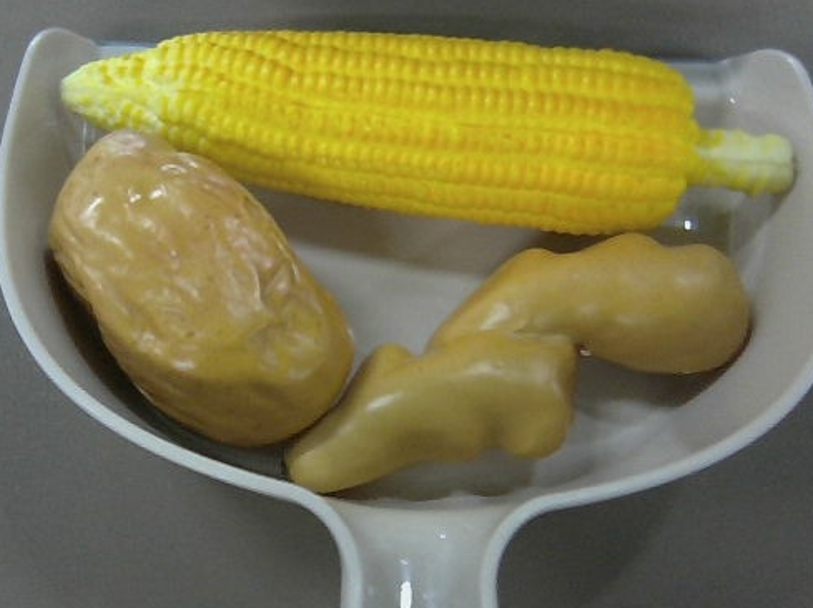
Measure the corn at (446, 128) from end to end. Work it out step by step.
Physical span ≈ 20.8 cm
Edges: (63, 95), (790, 159)
Apparent span = √((790 − 63)² + (159 − 95)²) = 730 px
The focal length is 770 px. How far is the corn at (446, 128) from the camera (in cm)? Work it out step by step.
Distance from the camera = focal length × physical span ÷ apparent span = 770 × 20.8 ÷ 730 = 21.9 cm
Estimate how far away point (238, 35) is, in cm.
22.1
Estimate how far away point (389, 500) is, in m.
0.221
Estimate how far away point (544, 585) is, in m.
0.216
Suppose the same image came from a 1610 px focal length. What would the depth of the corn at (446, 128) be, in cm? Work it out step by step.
Distance from the camera = focal length × physical span ÷ apparent span = 1610 × 20.8 ÷ 730 = 45.9 cm
